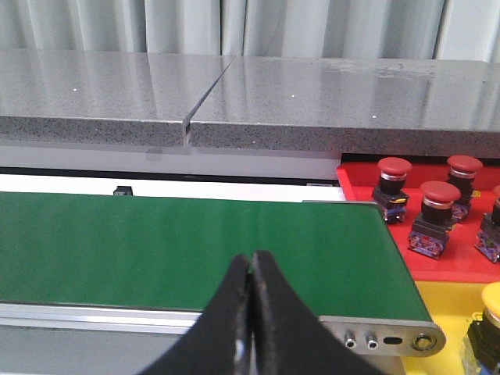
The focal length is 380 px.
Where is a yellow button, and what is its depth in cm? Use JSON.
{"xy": [490, 294], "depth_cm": 26.3}
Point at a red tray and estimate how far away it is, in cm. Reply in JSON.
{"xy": [462, 263], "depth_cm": 40.4}
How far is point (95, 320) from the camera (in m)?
0.260
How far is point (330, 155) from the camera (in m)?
0.548
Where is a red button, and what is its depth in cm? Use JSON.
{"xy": [436, 191], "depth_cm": 39.0}
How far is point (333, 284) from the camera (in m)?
0.280
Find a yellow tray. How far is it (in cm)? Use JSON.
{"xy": [451, 302], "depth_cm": 34.0}
